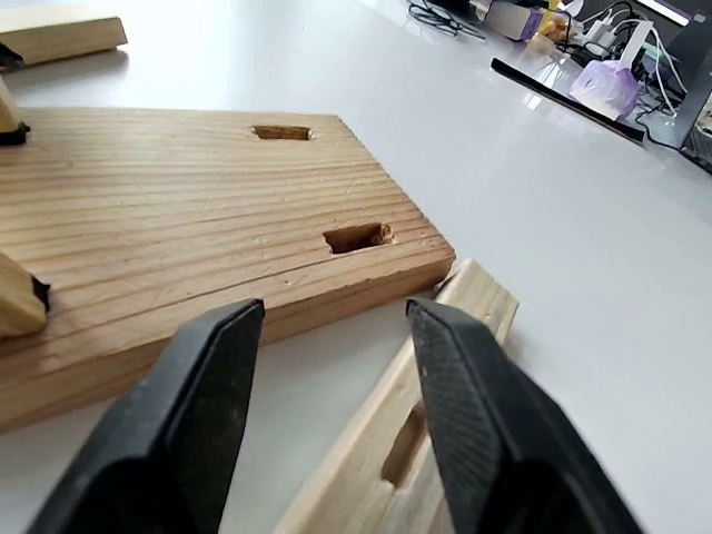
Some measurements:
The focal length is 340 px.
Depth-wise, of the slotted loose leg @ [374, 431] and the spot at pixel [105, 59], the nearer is the slotted loose leg @ [374, 431].
